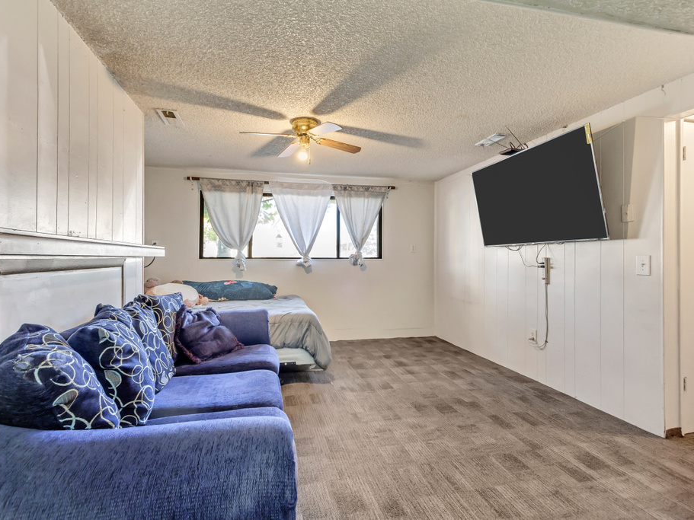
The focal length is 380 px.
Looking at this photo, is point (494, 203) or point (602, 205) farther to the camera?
point (494, 203)

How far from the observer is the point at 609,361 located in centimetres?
280

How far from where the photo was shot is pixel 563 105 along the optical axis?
2.80 m

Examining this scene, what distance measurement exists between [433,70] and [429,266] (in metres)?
3.63

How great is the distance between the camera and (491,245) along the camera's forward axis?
409cm

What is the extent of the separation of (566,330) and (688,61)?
1986 millimetres

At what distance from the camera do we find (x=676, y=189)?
2476 millimetres

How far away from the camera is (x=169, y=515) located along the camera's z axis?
88 centimetres

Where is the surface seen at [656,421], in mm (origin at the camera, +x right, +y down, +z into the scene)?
(1978, 1032, 2459)

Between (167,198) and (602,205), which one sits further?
(167,198)

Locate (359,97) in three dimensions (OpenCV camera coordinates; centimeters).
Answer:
(8, -113, 266)

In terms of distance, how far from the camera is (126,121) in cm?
261

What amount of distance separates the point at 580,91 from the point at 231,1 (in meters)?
2.24

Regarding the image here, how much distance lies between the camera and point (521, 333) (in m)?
3.74

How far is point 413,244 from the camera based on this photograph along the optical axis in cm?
555

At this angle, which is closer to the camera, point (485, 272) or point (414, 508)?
point (414, 508)

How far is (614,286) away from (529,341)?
3.44ft

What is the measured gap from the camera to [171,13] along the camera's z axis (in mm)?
1732

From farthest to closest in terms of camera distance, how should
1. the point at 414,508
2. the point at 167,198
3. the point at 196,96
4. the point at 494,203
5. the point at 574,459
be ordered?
the point at 167,198, the point at 494,203, the point at 196,96, the point at 574,459, the point at 414,508

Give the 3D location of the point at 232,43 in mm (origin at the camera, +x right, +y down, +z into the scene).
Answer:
(-589, -1115, 1980)

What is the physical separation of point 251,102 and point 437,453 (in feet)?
8.47

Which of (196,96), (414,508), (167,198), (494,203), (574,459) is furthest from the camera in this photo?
(167,198)

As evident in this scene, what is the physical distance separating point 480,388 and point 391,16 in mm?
2856
